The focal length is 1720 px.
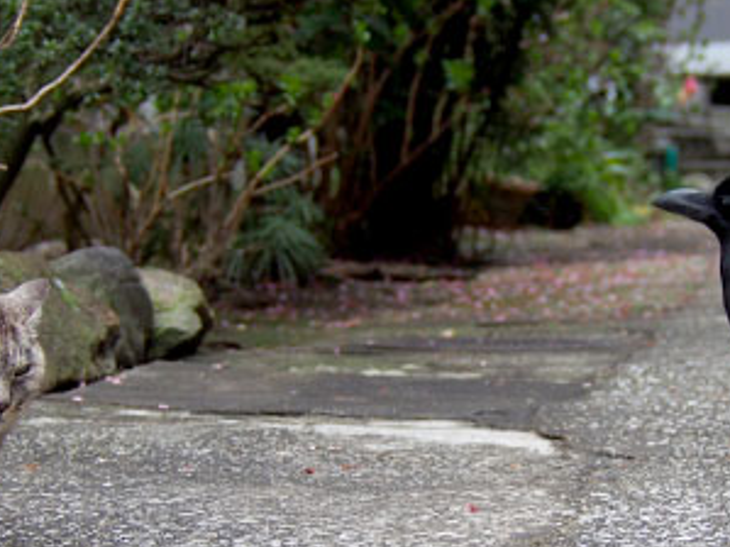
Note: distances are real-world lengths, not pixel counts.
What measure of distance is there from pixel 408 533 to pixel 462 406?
1697 millimetres

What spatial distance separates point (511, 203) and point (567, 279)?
442 centimetres

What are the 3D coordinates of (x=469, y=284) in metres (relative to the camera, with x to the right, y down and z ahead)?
(0.58, 0.06, 9.45)

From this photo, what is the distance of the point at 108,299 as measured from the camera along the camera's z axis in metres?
6.11

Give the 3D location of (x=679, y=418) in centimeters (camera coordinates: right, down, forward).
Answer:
(88, 41, 479)

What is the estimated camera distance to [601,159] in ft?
51.8

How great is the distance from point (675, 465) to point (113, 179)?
16.5 ft

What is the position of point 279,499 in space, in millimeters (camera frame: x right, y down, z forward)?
(-186, 491, 3717)

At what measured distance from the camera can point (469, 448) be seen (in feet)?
14.3

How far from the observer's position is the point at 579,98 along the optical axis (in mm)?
14311

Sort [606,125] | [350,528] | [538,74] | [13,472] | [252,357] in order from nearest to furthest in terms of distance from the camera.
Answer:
[350,528] < [13,472] < [252,357] < [538,74] < [606,125]

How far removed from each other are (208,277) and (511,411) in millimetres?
3275

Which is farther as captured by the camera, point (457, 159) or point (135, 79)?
point (457, 159)

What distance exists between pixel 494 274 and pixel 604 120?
6423mm

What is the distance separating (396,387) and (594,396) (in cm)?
66

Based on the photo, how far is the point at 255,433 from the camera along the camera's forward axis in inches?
180

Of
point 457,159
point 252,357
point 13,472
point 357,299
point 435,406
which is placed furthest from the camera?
point 457,159

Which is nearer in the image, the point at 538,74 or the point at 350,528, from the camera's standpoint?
the point at 350,528

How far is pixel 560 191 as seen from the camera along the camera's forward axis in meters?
14.4

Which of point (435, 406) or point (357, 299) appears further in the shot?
point (357, 299)

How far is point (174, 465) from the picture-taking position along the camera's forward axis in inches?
164

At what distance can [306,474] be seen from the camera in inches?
158

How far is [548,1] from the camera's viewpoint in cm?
1066
